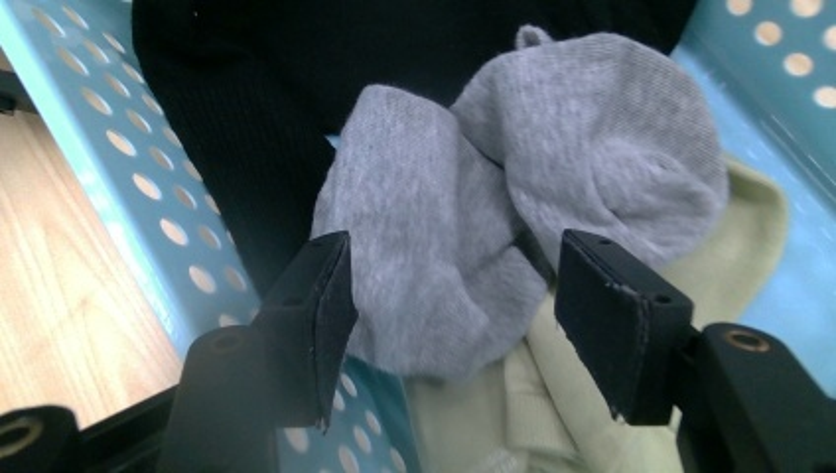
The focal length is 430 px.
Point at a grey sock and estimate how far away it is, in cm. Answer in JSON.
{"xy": [582, 111], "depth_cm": 12.2}
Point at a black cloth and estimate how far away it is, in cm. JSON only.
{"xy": [259, 66], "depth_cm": 17.3}
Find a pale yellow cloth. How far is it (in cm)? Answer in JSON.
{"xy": [521, 418], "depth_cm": 14.3}
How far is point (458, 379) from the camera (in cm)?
13.9
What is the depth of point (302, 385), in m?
0.069
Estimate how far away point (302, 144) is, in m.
0.168
